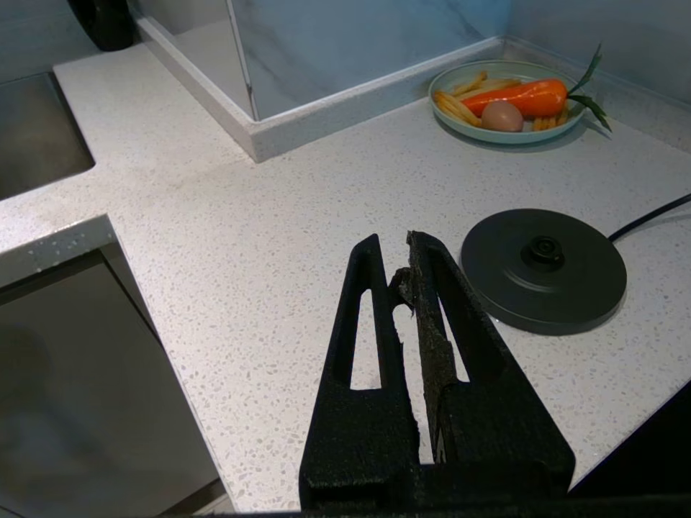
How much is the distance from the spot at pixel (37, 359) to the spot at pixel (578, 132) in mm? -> 707
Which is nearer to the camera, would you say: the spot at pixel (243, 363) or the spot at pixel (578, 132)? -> spot at pixel (243, 363)
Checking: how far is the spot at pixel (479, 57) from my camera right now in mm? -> 635
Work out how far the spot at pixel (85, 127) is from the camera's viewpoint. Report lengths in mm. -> 629
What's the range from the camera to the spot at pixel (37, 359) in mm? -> 574
